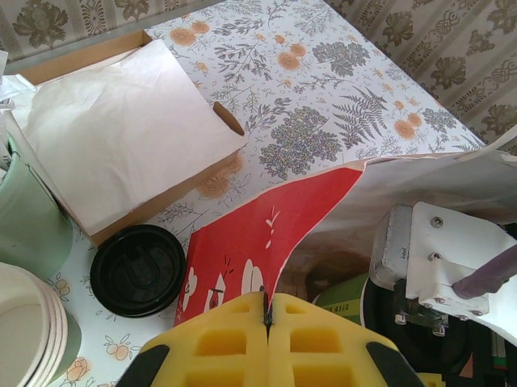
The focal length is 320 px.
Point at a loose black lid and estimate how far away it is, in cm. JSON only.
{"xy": [137, 268], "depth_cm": 32.0}
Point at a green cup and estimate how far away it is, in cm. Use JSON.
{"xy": [343, 297], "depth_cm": 25.5}
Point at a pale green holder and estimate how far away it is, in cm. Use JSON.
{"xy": [28, 214], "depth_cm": 23.3}
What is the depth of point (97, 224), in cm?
30.1
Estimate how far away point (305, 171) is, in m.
0.460
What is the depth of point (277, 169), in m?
0.447
